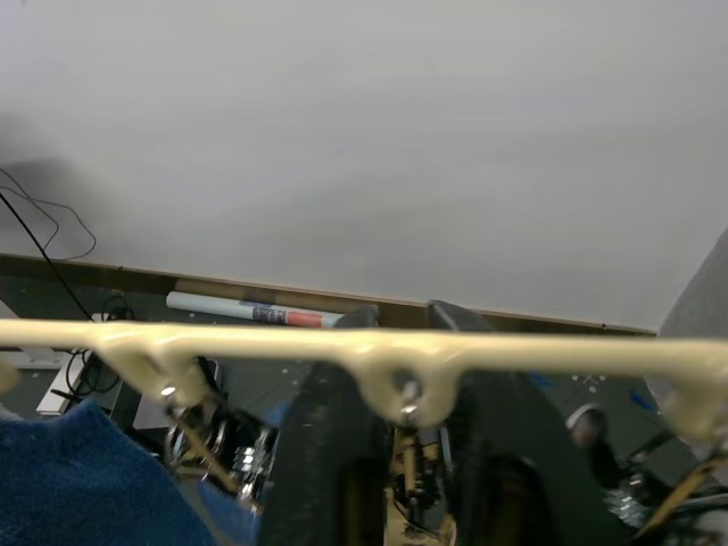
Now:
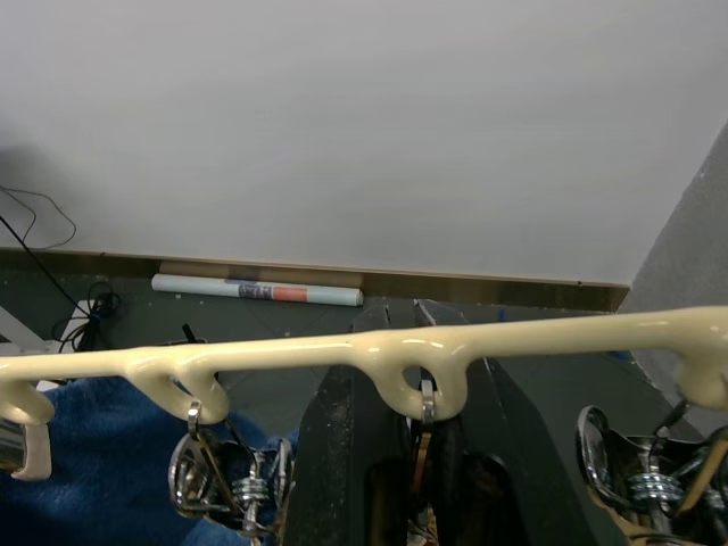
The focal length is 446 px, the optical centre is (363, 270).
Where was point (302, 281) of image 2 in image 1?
[316, 307]
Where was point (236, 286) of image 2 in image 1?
[250, 308]
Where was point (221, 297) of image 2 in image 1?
[234, 318]
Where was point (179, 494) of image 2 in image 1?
on the gripper
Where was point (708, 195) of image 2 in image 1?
out of view
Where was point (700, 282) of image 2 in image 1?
out of view
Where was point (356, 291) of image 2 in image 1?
hidden
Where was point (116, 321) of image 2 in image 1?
hidden
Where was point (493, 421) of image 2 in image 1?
on the gripper
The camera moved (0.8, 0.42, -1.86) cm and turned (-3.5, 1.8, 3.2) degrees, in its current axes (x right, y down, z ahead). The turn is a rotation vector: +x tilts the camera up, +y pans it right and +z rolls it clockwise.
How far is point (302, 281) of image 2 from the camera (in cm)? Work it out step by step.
Same point in image 1: (316, 307)
Lens distortion: small
Without the rotation = (316, 307) rotated by (3.5, -1.8, -3.2) degrees = (303, 283)
Parallax in y = 283 − 281 = 2 px, too small to triangulate
Depth by eye ≈ 116.4 cm
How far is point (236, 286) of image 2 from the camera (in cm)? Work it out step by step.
Same point in image 1: (250, 308)
Lens distortion: small
Without the rotation = (250, 308) rotated by (3.5, -1.8, -3.2) degrees = (237, 288)
Parallax in y = 288 − 286 = 2 px, too small to triangulate
Depth by eye ≈ 115.2 cm
